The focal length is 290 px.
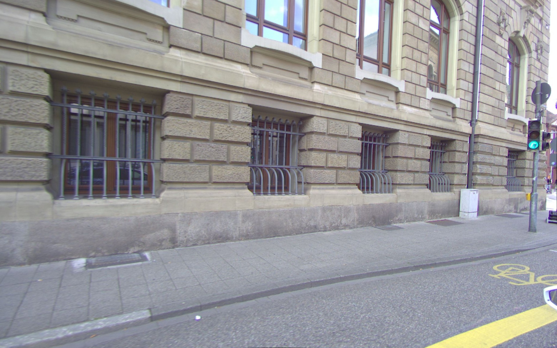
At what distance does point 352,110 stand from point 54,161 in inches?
248

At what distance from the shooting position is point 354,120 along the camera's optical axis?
7.54 meters

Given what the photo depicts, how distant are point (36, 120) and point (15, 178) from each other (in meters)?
0.82

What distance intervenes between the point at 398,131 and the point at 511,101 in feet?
31.1

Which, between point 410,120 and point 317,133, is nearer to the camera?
point 317,133

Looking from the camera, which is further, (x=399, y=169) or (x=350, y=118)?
(x=399, y=169)

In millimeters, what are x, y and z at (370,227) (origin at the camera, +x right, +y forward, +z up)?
(2305, 7371, -1276)

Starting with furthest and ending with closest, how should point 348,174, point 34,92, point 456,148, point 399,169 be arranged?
point 456,148 → point 399,169 → point 348,174 → point 34,92

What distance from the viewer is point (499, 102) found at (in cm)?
1286

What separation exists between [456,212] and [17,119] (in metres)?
11.9

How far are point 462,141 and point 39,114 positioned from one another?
1210 centimetres

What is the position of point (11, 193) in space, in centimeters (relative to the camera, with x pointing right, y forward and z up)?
(-367, 389, -22)

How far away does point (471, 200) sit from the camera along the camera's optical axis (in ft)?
33.5

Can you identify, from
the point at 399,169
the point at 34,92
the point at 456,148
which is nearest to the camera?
the point at 34,92

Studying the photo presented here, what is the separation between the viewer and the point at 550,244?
6.57m

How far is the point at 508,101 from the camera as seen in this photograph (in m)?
13.3

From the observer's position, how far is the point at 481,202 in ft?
36.0

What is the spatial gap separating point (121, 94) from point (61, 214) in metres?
2.16

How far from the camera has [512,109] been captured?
13.6m

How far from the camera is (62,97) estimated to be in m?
4.62

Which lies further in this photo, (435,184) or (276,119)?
(435,184)

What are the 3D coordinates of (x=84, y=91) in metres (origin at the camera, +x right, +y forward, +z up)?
(-3.30, 4.82, 1.37)

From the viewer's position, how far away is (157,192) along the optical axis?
16.8 ft
